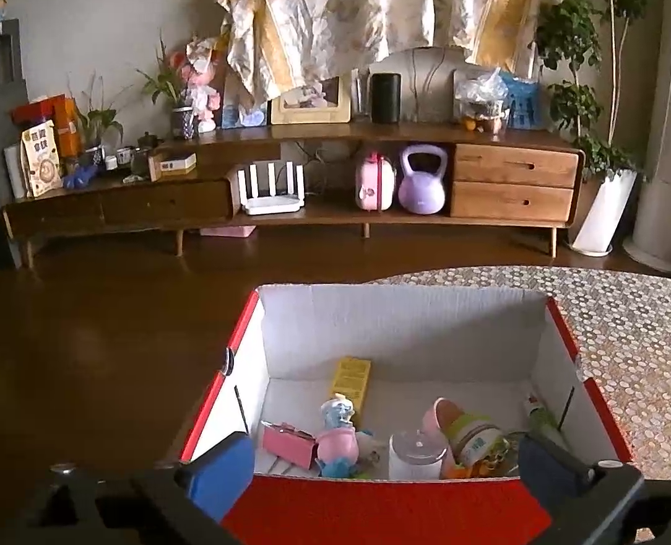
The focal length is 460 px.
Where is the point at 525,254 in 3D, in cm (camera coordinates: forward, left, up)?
(181.2, -78.3, 8.8)

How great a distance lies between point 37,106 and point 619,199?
2597 mm

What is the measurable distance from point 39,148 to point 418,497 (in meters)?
2.16

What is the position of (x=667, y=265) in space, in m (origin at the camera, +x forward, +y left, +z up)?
(1.636, -1.422, 0.069)

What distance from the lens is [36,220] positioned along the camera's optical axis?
1776 millimetres

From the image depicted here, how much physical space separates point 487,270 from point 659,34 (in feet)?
5.54

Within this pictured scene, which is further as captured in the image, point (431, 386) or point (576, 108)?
point (576, 108)

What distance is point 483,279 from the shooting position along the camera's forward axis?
2.116 ft

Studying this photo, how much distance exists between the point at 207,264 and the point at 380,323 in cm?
152.0

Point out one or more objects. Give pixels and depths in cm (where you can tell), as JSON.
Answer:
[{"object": "yellow pack", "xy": [352, 376], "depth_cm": 42.0}, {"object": "pink clip", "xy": [287, 446], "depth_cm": 37.0}, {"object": "tipped pink cup", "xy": [442, 416], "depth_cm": 34.5}, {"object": "red box", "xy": [386, 518], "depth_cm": 24.1}, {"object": "clear jar", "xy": [420, 456]}, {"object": "long wooden sideboard", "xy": [330, 217], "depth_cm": 178.7}]

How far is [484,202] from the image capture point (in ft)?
5.53

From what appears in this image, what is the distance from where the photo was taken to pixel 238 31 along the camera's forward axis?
1.61 m

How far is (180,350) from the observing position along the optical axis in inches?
53.69

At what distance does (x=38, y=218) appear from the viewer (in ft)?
5.81

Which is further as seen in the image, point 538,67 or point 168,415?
point 538,67

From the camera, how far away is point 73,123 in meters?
1.85

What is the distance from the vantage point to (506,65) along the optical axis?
163.7cm

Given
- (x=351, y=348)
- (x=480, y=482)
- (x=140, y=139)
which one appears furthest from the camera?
(x=140, y=139)
